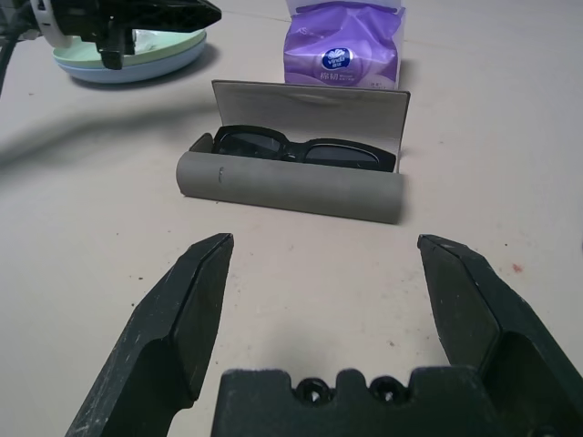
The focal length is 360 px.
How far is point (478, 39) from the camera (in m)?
0.49
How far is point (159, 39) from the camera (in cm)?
48.7
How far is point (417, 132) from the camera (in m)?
0.31
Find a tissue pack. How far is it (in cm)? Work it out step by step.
Location: (341, 43)
Edges: (286, 38), (401, 45)
Span in the image = sqrt((401 - 286)^2 + (45 - 38)^2) = 115 px
True span ≈ 11.1 cm
Depth = focal length * true span / span in the image = 360 * 11.1 / 115 = 34.7 cm
